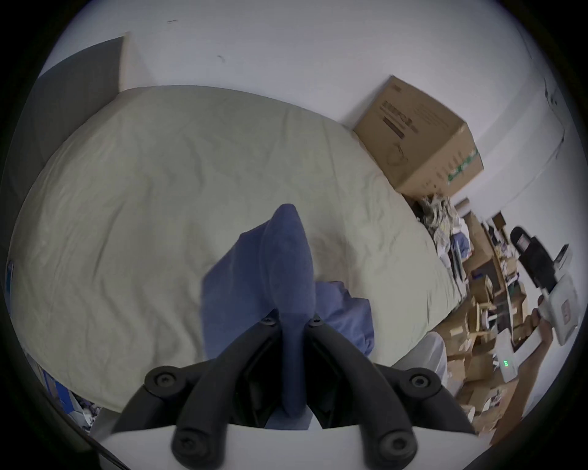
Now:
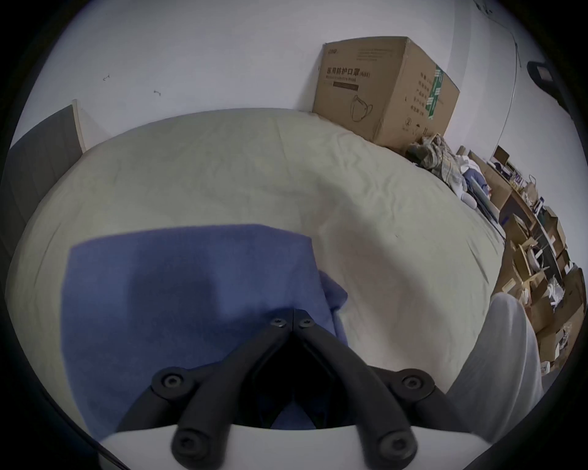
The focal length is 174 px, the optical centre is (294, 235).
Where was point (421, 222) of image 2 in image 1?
[404, 277]
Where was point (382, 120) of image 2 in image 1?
[409, 175]
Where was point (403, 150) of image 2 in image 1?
[414, 199]
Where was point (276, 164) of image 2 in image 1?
[336, 213]
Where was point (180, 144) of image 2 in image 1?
[257, 151]
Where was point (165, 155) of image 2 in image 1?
[247, 163]
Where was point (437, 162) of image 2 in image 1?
[435, 224]
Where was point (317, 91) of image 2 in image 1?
[365, 114]
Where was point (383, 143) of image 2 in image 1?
[401, 191]
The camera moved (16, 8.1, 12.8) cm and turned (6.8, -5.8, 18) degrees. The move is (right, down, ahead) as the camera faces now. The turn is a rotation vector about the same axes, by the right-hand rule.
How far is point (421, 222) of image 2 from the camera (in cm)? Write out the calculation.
Same point in image 1: (404, 277)
Lens distortion: too large to triangulate
Depth by eye ≈ 24.7 cm
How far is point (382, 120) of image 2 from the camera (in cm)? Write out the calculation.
Same point in image 1: (409, 175)
Lens distortion: too large to triangulate
Depth by eye ≈ 51.0 cm
